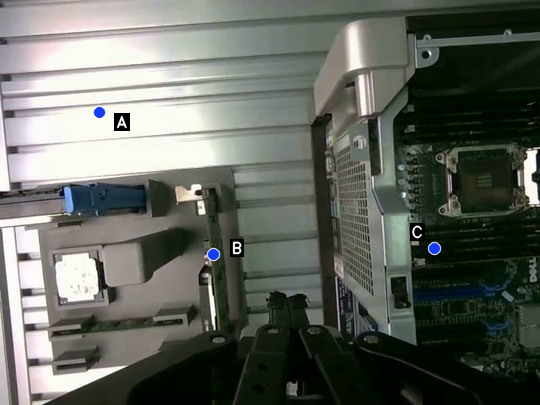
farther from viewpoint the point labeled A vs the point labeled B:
The point labeled A.
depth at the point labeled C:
351 mm.
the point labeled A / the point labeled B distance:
215 mm.
